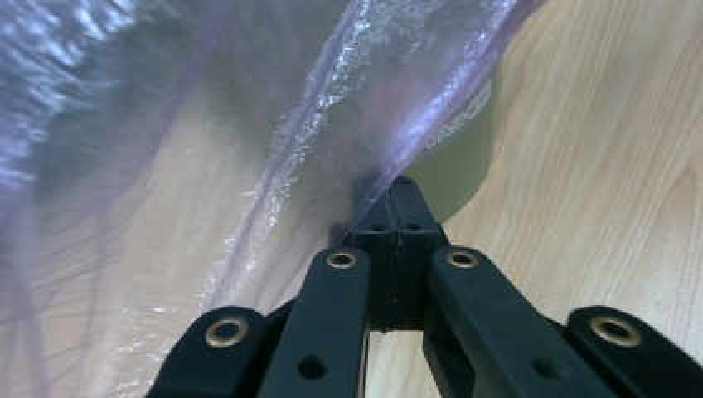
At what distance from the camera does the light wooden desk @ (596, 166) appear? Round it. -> 0.22 m
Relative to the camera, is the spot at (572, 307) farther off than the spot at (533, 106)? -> no
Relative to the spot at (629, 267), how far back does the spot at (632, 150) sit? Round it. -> 0.04 m
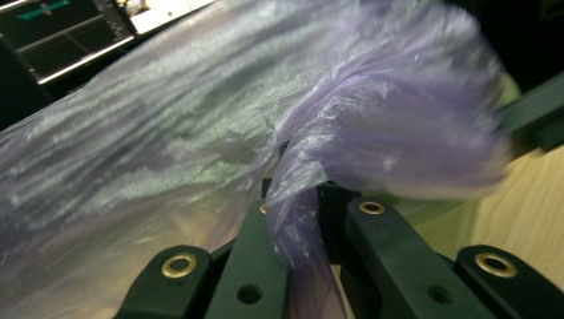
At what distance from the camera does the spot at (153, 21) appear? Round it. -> 1.70 m
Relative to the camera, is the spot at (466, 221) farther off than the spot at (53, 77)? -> no
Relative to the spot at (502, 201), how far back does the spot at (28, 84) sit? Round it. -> 0.90 m
